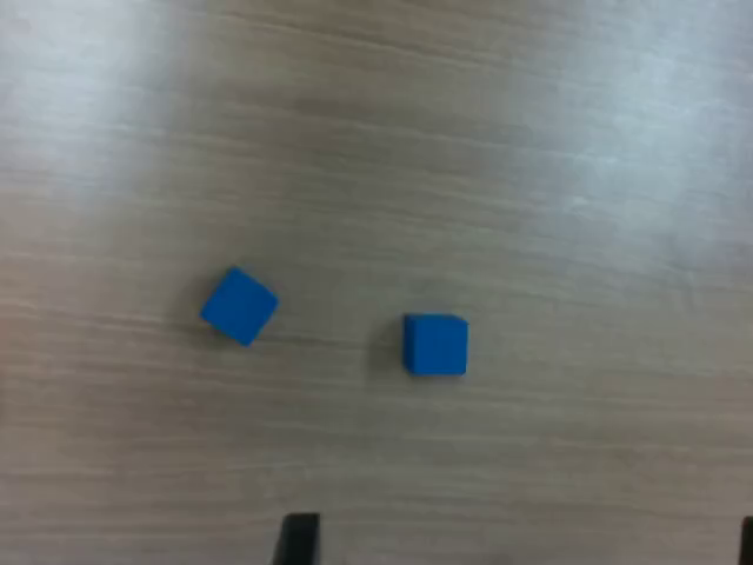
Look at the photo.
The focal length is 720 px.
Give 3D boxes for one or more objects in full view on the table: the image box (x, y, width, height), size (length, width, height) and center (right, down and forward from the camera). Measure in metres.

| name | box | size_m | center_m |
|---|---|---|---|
| blue cube | [404, 314, 64, 61] | [0.027, 0.027, 0.027] | [0.026, 0.028, 0.343] |

